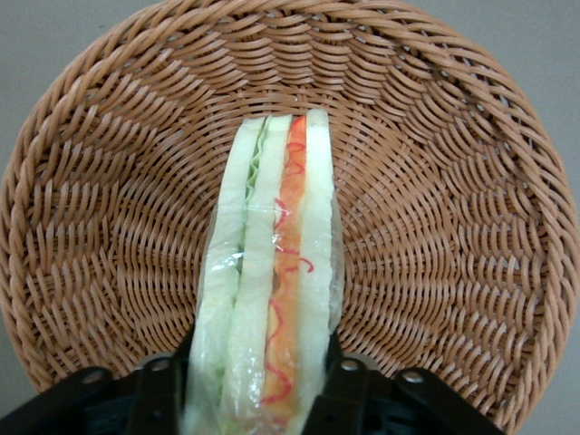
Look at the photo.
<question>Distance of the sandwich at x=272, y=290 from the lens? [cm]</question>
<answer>12.4</answer>
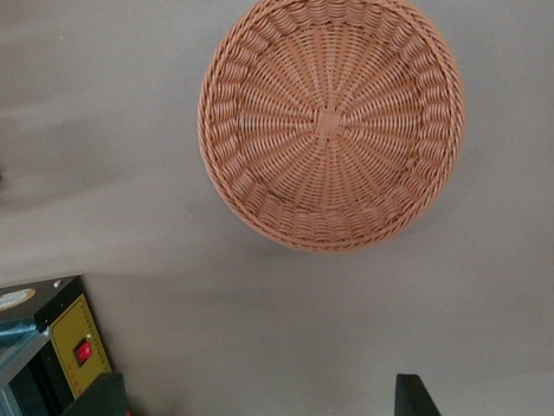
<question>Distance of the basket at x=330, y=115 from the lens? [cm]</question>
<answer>54.9</answer>
